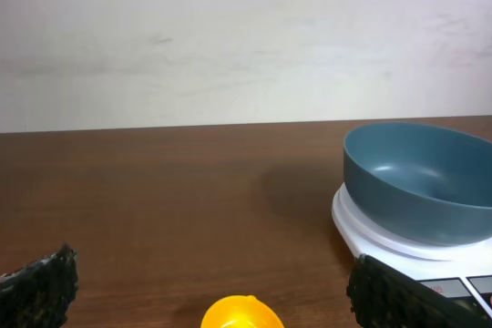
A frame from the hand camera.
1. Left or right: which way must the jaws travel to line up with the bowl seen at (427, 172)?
Right
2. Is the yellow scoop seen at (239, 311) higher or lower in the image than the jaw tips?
Lower
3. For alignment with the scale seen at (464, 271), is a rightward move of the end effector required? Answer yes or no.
Yes
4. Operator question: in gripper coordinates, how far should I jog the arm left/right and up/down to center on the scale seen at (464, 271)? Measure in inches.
9.0 in right and 5.3 in down
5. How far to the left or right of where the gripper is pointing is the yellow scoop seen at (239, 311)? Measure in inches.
0.7 in right
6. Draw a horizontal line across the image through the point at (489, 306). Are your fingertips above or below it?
Above
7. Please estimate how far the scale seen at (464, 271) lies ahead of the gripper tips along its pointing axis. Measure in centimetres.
Roughly 12.9 cm
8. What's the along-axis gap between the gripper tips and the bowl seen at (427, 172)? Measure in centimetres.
Roughly 24.7 cm
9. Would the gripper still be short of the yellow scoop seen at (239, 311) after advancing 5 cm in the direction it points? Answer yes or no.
Yes
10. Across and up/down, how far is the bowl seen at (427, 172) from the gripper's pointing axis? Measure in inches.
10.1 in right and 3.7 in down
